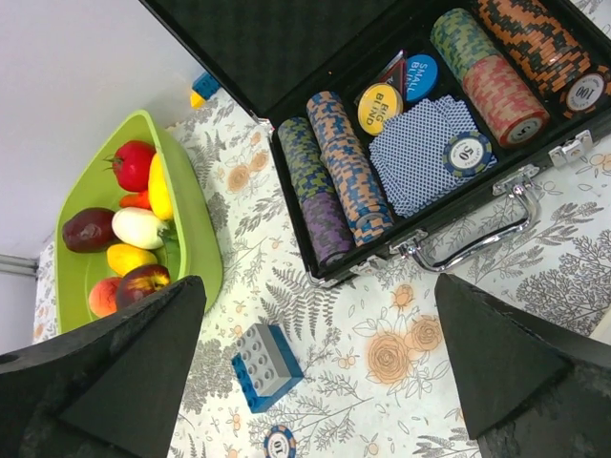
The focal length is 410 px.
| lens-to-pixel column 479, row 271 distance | 33.1 cm |
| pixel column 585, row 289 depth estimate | 28.2 cm |
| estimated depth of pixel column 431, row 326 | 34.4 cm |
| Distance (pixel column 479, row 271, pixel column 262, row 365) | 21.6 cm |
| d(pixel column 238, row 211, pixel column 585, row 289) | 39.0 cm |
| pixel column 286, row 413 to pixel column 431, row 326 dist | 17.5 cm |
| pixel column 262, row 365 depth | 39.3 cm |
